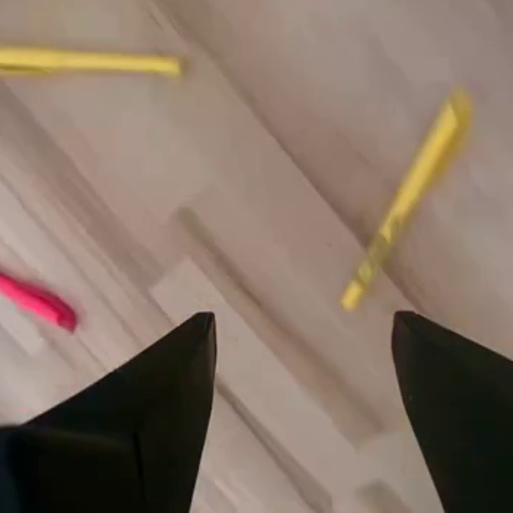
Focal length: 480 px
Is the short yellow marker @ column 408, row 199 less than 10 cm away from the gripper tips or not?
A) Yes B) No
B
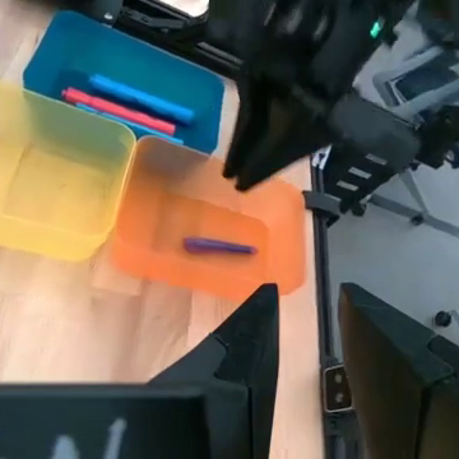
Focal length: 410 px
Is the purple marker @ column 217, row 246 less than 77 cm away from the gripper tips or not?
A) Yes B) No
A
